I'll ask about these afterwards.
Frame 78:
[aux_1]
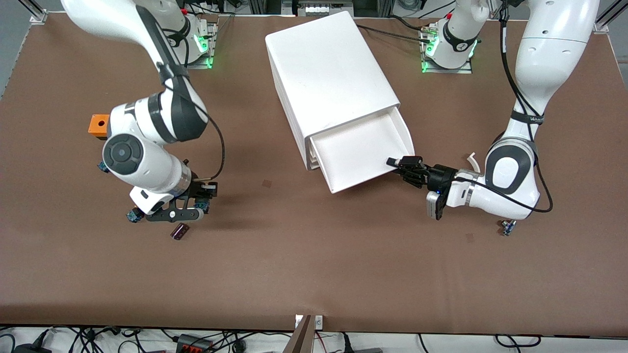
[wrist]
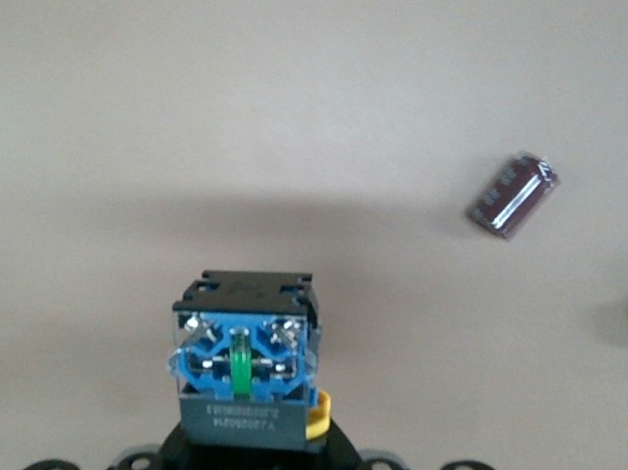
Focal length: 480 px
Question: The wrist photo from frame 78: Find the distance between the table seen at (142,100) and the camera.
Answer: Approx. 330 millimetres

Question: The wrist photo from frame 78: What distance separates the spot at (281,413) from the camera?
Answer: Approx. 119 millimetres

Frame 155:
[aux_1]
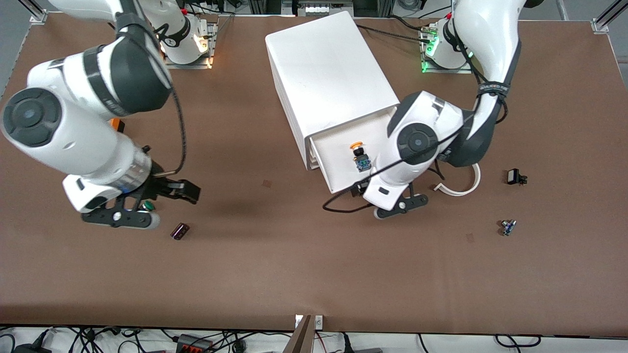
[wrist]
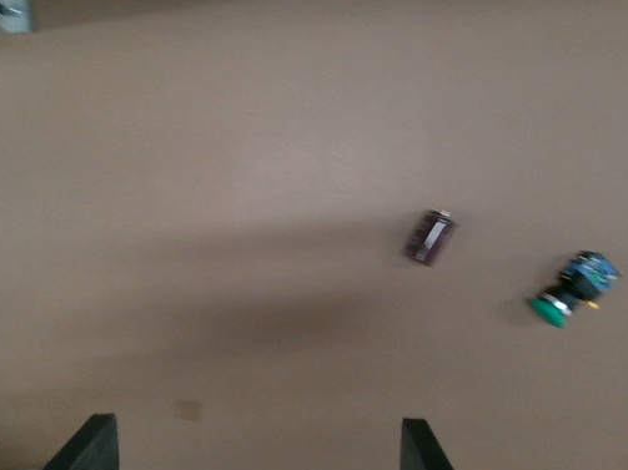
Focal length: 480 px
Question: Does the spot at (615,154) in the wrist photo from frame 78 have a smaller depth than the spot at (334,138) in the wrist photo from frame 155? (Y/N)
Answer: Y

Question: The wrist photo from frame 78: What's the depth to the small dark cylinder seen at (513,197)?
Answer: Approx. 313 millimetres

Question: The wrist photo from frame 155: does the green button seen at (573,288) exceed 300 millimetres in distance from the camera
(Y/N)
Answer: Y

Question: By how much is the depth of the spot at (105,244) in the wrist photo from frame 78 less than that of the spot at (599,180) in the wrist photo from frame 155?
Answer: 149 millimetres

